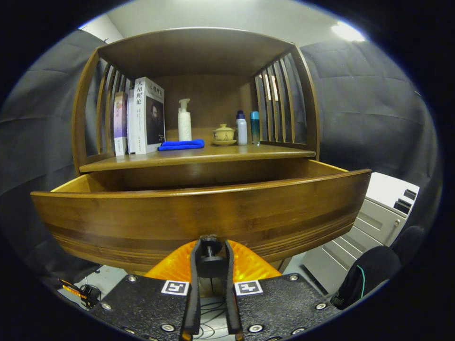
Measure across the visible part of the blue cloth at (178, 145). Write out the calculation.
Physical span ≈ 14.2 cm
Opposite edges: (158, 147), (204, 143)
Span in the image = √((204 − 158)² + (147 − 143)²) = 46 px
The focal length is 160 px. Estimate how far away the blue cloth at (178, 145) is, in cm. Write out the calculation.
Depth = focal length × physical span ÷ span in the image = 160 × 14.2 ÷ 46 = 49.4 cm
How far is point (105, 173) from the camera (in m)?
0.317
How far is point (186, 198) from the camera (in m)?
0.131
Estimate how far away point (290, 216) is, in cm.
15.1
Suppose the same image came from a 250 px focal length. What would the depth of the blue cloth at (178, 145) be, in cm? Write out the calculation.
Depth = focal length × physical span ÷ span in the image = 250 × 14.2 ÷ 46 = 77.2 cm
